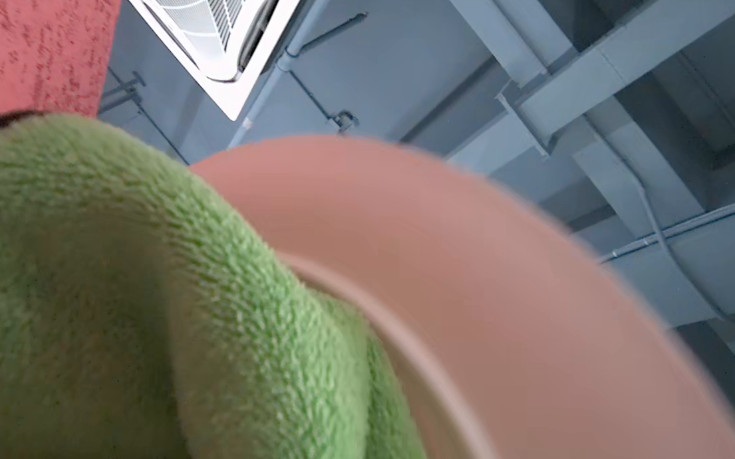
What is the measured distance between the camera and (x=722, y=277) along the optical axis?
1804 millimetres

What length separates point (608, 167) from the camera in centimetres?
182.8

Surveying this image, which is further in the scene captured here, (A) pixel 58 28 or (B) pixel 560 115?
(B) pixel 560 115

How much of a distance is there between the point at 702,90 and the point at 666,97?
0.363ft

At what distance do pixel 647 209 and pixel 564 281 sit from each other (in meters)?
1.970

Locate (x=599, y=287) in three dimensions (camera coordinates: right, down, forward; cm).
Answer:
(4.7, 1.2, 10.2)

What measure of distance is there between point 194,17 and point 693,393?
2194 mm

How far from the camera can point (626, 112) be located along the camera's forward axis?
1728 millimetres

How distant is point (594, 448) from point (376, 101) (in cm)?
269.4

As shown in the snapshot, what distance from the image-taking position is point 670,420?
91 mm

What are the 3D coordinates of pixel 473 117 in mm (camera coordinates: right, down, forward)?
(524, -547, 2505)

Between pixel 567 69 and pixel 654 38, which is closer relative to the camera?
pixel 654 38

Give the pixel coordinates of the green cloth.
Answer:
(68,370)

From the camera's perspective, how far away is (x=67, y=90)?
0.522 m

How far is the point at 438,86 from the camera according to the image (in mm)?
2498

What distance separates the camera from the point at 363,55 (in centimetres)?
256.3

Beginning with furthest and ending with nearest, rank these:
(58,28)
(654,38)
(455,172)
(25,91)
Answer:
1. (654,38)
2. (25,91)
3. (58,28)
4. (455,172)

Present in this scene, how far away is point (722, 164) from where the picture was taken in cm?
197.5
